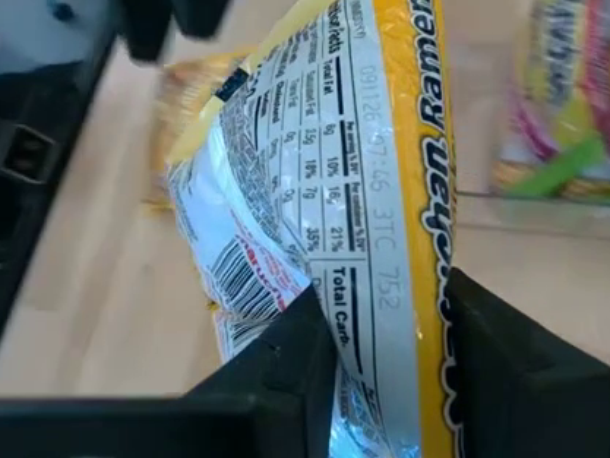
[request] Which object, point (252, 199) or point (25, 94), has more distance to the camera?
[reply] point (25, 94)
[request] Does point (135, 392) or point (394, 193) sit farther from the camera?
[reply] point (135, 392)
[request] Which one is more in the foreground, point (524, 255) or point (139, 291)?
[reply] point (524, 255)
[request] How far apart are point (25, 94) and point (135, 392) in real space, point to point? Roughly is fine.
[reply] 29 cm
